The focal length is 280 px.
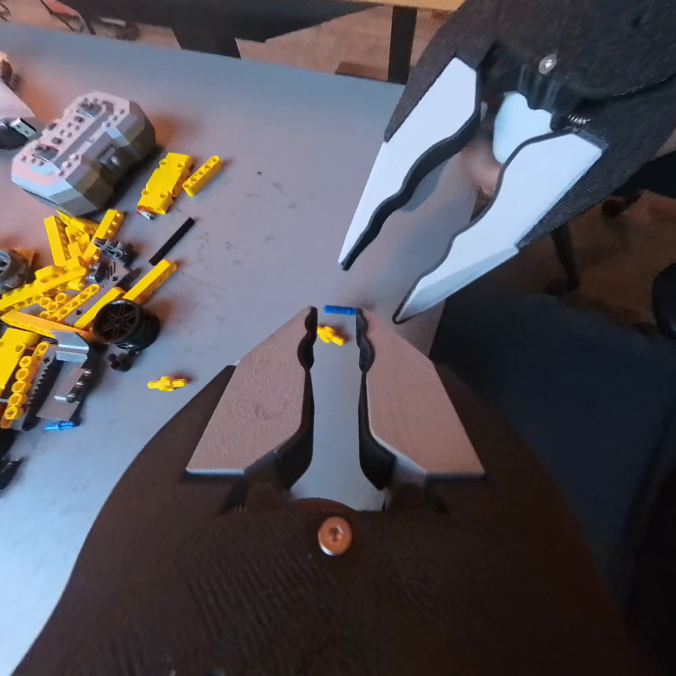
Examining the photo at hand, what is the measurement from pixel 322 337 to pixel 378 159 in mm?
101

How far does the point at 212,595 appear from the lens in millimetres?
43

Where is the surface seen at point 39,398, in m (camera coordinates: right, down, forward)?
(-0.191, 0.039, 0.182)

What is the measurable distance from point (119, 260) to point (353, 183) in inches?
7.23

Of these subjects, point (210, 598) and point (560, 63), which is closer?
point (210, 598)

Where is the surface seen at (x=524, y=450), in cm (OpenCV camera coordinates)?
(4.5, 2.7, 6.9)

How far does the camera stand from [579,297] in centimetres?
86.4

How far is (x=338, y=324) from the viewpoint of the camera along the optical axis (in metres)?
0.187

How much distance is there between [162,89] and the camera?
0.282m

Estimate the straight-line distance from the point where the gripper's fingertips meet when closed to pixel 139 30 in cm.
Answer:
53.2

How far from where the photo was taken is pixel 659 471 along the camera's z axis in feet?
0.705

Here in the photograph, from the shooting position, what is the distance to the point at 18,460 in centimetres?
17.2

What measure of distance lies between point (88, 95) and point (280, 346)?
0.299 m

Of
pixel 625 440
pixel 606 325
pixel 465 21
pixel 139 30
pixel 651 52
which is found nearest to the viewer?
pixel 651 52

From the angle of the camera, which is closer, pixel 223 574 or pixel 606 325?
pixel 223 574

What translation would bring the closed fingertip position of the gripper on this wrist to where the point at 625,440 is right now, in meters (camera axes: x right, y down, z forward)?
(0.229, 0.096, 0.074)

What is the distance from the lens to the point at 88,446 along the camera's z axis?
0.570 feet

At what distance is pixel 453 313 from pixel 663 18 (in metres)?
0.211

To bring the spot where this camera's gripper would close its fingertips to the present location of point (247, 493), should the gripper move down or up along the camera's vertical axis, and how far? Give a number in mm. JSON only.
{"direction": "down", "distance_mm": 50}

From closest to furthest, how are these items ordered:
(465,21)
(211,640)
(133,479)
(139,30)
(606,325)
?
(211,640), (133,479), (465,21), (606,325), (139,30)

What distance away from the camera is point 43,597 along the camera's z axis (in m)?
0.150

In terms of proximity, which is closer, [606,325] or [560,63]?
[560,63]

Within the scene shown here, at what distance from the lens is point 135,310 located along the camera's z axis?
0.593 feet

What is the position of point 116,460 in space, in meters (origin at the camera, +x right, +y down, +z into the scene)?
(-0.133, 0.073, 0.170)

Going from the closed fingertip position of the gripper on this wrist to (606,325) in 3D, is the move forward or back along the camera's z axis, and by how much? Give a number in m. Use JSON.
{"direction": "forward", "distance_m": 0.109}

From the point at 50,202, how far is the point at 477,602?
324 mm

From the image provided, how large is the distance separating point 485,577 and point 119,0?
551 millimetres
